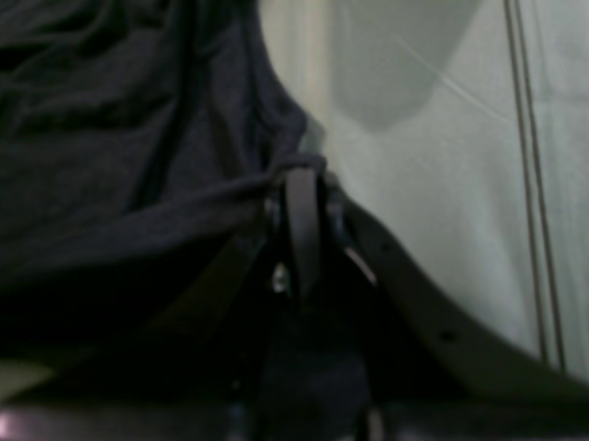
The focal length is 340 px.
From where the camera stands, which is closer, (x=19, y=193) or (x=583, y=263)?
(x=583, y=263)

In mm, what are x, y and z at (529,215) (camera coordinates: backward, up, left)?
(-180, 3, -133)

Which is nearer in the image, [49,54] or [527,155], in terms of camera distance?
[527,155]

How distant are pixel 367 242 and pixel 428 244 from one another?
0.397ft

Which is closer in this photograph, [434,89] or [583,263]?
[583,263]

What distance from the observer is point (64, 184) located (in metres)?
0.256

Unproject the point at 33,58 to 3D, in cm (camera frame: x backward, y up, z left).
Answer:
(-29.1, 13.5, 21.6)

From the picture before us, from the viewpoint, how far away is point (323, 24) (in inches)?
9.81

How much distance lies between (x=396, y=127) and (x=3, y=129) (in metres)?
0.307

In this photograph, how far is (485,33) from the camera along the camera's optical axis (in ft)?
0.710

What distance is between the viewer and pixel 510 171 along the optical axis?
0.189 meters

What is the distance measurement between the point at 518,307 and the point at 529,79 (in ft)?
0.464

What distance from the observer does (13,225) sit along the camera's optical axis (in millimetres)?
246

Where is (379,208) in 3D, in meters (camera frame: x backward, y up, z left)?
(-0.202, 0.007, -0.052)

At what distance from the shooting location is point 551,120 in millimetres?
191

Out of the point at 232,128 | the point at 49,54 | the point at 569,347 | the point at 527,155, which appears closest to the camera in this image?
the point at 569,347

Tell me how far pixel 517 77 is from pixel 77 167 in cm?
31.1

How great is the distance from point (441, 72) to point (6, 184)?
327 mm

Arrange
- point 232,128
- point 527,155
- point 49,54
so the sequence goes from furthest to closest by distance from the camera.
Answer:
point 49,54 → point 232,128 → point 527,155

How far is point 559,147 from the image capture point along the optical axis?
0.610ft

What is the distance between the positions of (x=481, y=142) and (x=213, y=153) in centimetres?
17.4

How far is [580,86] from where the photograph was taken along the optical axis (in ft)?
0.630

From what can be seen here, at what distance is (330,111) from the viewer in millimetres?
228
